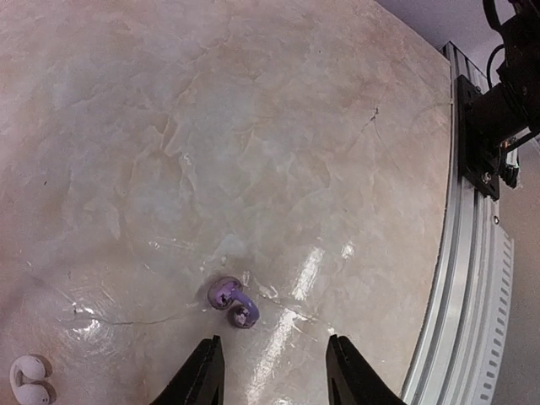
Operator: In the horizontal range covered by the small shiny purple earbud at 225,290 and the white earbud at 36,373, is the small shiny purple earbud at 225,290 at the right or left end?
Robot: right
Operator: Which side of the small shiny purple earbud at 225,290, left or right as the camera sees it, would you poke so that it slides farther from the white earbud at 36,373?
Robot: left
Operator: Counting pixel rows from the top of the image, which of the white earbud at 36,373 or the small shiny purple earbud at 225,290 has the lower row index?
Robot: the small shiny purple earbud
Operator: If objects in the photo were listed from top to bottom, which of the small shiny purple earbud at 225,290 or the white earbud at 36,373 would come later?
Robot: the white earbud
